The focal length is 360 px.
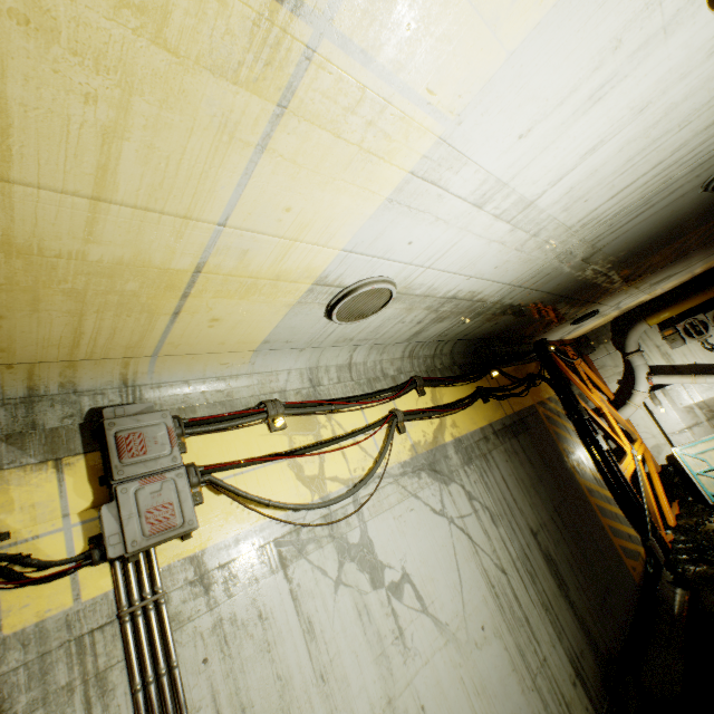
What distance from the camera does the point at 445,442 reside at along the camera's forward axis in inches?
244

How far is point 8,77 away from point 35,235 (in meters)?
0.81

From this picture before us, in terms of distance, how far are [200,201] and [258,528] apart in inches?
120

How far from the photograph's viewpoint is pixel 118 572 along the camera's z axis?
2.78m

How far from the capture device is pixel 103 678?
2.49 meters

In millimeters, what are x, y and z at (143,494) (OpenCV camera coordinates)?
(-1787, 1153, 2986)

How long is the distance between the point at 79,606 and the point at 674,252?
1137 cm

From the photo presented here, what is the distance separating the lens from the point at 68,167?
163 centimetres

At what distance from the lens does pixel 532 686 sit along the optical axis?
4781mm

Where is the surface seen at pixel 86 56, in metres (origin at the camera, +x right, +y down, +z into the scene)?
(-1.00, -1.11, 1.32)

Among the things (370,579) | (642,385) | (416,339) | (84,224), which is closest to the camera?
(84,224)

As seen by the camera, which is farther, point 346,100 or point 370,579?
point 370,579

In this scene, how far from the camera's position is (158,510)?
3000 millimetres

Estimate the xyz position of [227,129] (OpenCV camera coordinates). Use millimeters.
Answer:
(-639, -1116, 1755)

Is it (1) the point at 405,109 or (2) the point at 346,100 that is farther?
(1) the point at 405,109

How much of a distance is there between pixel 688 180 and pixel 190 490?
6.86 meters

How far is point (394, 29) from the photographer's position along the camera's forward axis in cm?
164

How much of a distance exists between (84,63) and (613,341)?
58.0 ft

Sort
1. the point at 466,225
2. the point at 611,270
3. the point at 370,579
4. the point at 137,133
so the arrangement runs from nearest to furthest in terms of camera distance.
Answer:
the point at 137,133 < the point at 466,225 < the point at 370,579 < the point at 611,270

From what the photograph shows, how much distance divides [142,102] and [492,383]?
8199mm

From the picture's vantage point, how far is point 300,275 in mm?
3119

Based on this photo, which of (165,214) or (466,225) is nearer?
(165,214)

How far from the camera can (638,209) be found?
15.8ft
